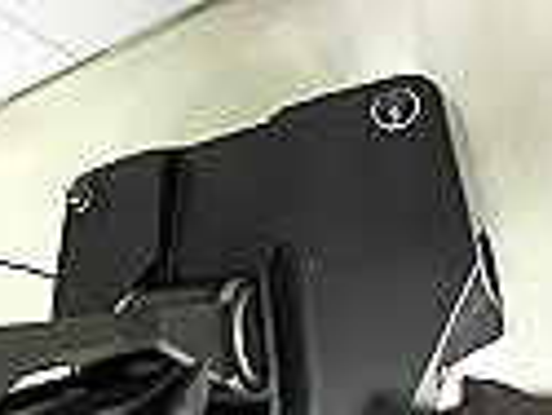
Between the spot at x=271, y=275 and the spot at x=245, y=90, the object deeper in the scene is the spot at x=245, y=90.
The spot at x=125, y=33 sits 92.7cm from the camera.
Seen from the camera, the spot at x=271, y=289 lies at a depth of 45.7cm.
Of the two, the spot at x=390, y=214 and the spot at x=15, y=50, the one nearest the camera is the spot at x=390, y=214.
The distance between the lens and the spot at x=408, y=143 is 46.2cm.
